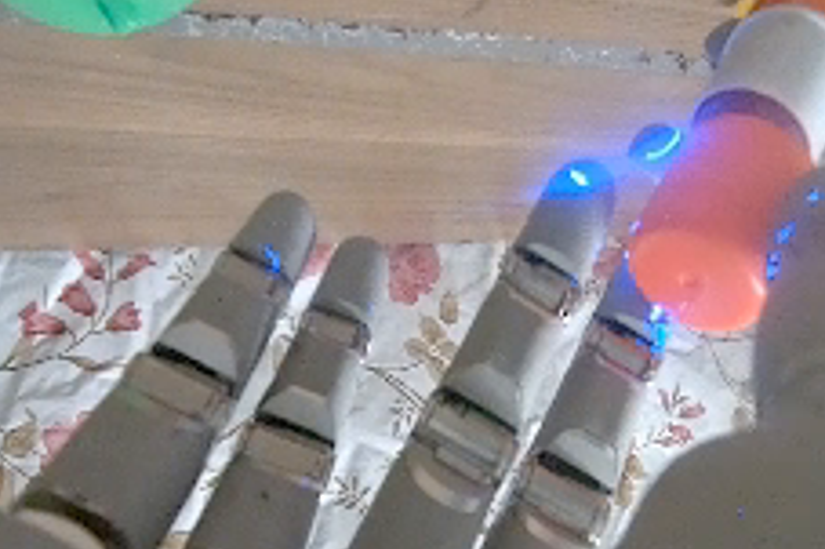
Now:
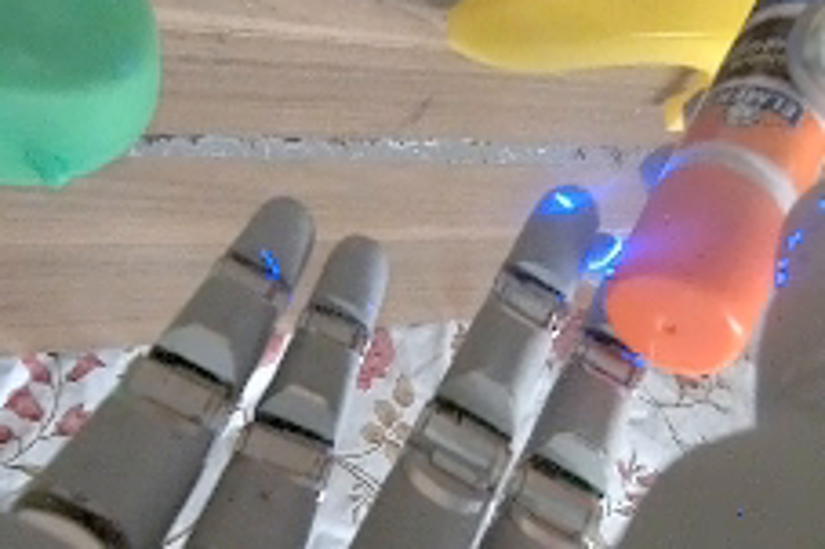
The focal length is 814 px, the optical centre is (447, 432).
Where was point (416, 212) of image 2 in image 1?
[472, 116]
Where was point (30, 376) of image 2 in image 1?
[83, 271]
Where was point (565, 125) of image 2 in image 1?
[631, 24]
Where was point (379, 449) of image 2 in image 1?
[423, 364]
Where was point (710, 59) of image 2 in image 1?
out of view
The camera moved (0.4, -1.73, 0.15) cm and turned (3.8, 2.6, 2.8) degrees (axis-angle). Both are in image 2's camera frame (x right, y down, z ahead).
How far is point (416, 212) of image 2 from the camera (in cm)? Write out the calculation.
In image 1: (472, 116)
Lens distortion: small, but non-square pixels can throw off triangulation
Depth by eye ≈ 46.5 cm
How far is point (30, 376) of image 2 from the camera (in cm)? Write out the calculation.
In image 1: (83, 271)
Lens distortion: small, but non-square pixels can throw off triangulation
Depth by eye ≈ 54.5 cm
